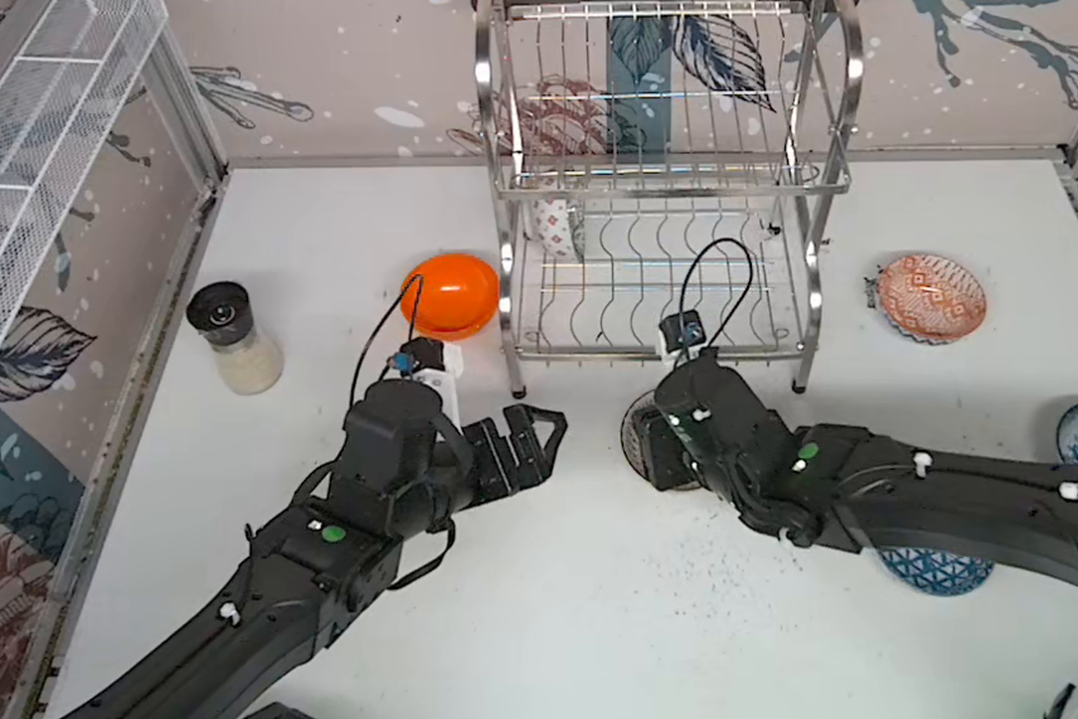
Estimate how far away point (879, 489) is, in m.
0.589
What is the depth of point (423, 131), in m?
1.262
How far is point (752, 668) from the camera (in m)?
0.833
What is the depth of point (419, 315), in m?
1.028
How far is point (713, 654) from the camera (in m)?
0.834
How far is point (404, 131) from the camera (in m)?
1.260
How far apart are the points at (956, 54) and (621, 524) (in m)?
0.736
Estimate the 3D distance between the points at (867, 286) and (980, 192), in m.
0.251
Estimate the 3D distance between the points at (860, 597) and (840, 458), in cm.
31.0
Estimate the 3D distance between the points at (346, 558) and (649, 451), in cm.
27.8
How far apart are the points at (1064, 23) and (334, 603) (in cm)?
104.9
